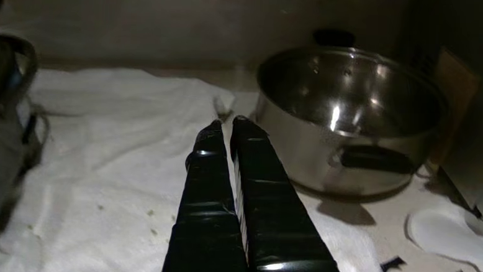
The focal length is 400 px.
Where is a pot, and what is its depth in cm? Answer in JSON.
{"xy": [351, 110], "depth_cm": 63.7}
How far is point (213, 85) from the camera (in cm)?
73.5
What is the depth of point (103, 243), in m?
0.445
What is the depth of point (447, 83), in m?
0.561
